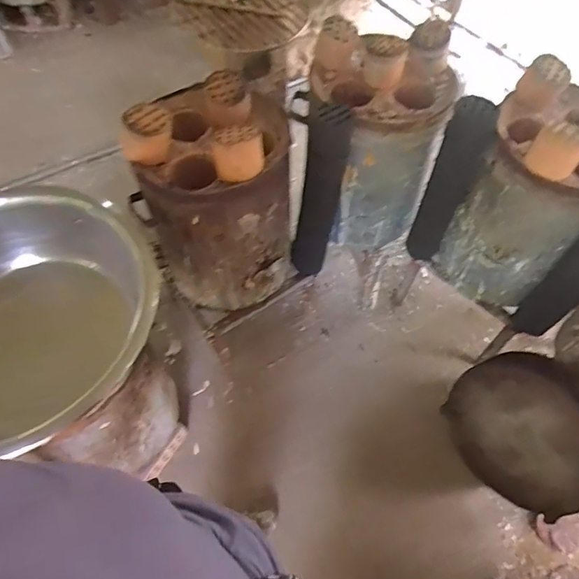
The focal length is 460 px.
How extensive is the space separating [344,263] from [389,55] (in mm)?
825

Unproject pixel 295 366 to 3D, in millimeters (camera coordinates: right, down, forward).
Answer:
(21, 270, 1647)

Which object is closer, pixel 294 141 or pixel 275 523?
pixel 294 141

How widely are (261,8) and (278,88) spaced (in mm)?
240

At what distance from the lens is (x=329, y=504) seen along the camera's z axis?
1.431 m

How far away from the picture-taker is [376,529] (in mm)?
1383

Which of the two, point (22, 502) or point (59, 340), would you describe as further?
point (59, 340)

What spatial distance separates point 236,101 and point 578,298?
99.3 centimetres

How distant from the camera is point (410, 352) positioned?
1.619m

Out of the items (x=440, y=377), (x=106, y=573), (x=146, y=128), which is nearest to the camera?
(x=106, y=573)

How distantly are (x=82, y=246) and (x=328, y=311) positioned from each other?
947 millimetres

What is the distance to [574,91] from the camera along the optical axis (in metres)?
1.144

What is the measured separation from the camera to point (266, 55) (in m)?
1.363

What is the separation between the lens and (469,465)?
1.421 m

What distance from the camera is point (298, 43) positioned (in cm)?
252.0

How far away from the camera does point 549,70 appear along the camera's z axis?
3.499ft

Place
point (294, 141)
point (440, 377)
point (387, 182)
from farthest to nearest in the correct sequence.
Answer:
point (440, 377)
point (387, 182)
point (294, 141)

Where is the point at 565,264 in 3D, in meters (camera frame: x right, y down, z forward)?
(0.716, -0.064, 1.189)

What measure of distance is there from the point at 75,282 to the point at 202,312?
38.4 cm

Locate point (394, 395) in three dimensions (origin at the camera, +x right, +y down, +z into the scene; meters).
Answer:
(0.352, 0.354, 1.555)

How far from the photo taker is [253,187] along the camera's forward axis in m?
1.001

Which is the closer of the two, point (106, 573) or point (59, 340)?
point (106, 573)

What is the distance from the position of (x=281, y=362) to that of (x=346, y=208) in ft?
2.023
